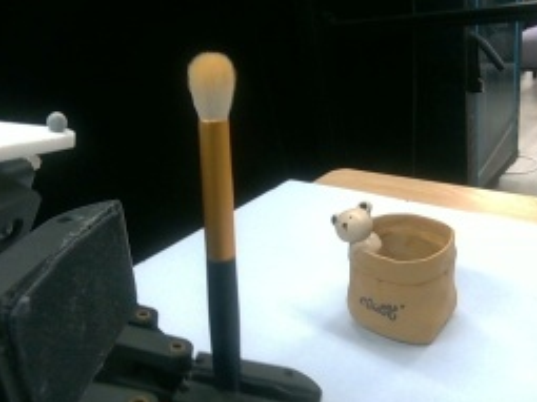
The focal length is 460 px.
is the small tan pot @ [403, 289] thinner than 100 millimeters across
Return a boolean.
True
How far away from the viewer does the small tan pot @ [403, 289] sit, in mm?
About 318 millimeters from the camera.
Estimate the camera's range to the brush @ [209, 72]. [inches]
The depth is 3.9 inches.
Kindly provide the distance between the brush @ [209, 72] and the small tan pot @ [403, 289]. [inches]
Approximately 9.7 inches.
